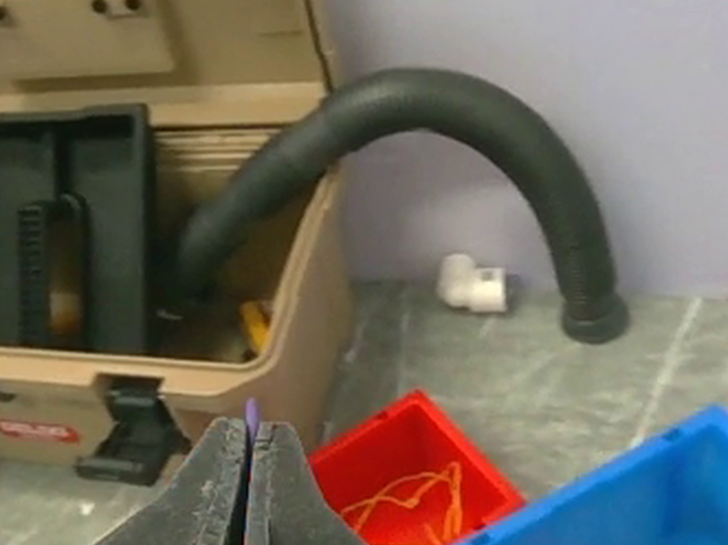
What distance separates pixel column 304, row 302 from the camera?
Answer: Roughly 26.0 inches from the viewpoint.
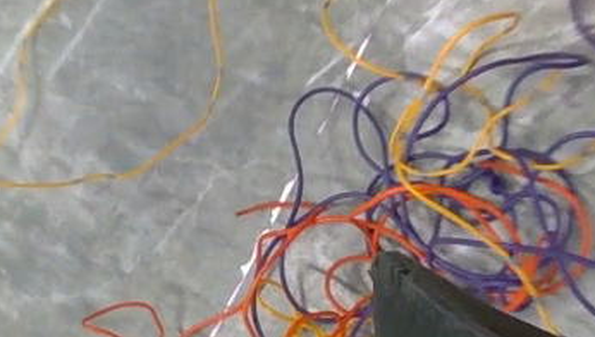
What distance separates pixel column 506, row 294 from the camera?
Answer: Roughly 10.2 inches from the viewpoint.
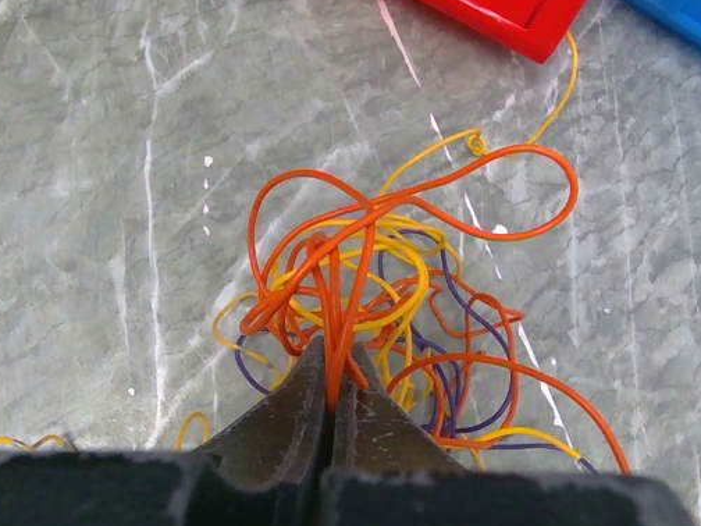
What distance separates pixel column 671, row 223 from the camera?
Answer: Roughly 11.2 inches from the viewpoint.
